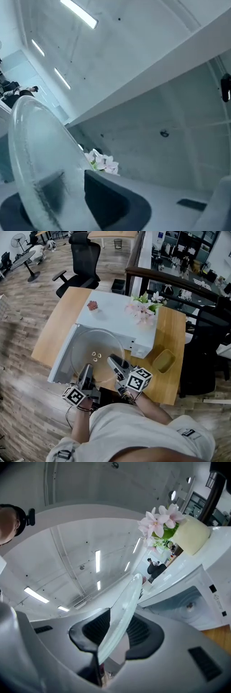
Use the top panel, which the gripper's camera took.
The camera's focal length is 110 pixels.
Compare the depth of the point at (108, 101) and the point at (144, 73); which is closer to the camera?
point at (144, 73)
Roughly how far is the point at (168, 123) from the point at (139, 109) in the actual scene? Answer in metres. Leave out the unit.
0.71
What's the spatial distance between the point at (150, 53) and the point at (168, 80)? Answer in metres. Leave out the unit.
1.32
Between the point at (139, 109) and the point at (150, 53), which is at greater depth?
point at (139, 109)
